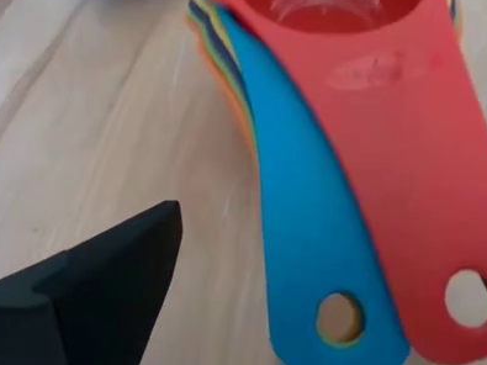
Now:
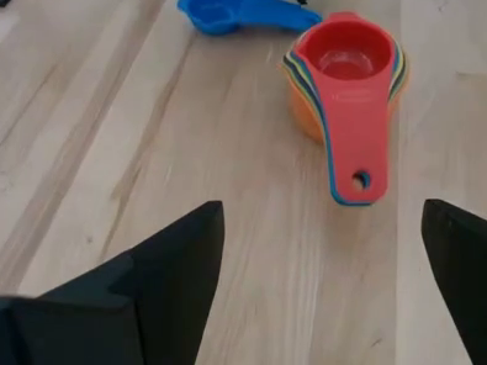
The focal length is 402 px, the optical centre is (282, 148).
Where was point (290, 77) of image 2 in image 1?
[200, 39]
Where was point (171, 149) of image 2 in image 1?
[11, 180]
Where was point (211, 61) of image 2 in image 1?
[114, 23]
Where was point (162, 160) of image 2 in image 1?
out of view
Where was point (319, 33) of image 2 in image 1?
out of view
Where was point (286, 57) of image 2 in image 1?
out of view
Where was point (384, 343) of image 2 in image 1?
out of view
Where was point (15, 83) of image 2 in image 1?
out of view
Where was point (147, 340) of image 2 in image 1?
on the gripper
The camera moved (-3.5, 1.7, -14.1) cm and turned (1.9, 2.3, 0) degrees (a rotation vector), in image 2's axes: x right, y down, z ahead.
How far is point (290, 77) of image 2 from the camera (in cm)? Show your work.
Same point in image 1: (200, 39)
Lens distortion: small
Without the rotation = (200, 39) rotated by (-1.9, -2.3, 0) degrees = (184, 52)
Disparity in x = 184 - 290 = -106 px
Pixels from centre = 184 - 282 = -98 px
Depth = (focal length × move right - pixels from centre × move ahead) / disparity = (402 × (-3.5) - (-98) × (-14.1)) / (-106) = (-1407 - 1381.8) / (-106) = -2788.8 / (-106) = 26.3 cm
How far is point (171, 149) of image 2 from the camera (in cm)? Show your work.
Same point in image 1: (11, 180)
Lens distortion: small
Without the rotation = (11, 180) rotated by (-1.9, -2.3, 0) degrees = (-14, 195)
Disparity in x = -14 - 171 = -185 px
Pixels from centre = -14 - 282 = -296 px
Depth = (focal length × move right - pixels from centre × move ahead) / disparity = (402 × (-3.5) - (-296) × (-14.1)) / (-185) = (-1407 - 4173.6) / (-185) = -5580.6 / (-185) = 30.2 cm
